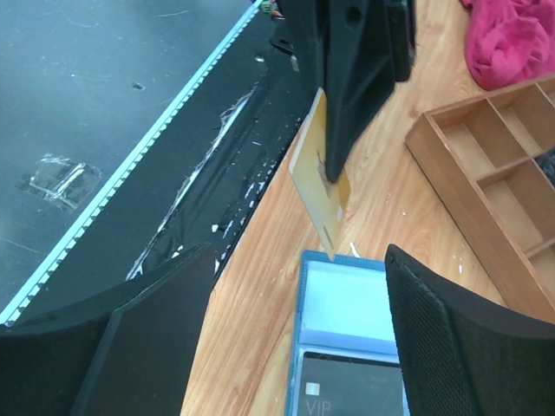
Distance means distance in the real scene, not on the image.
Measured point to point, point x=518, y=72 and point x=316, y=33 are 432 millimetres apart.
Measured point to point, point x=414, y=209 and point x=414, y=234 are 30 millimetres apart.
Measured point to point, point x=426, y=58 and point x=54, y=217 are 477 millimetres apart.
In the depth comparison of point x=316, y=33 and point x=426, y=58, the closer one is point x=316, y=33.
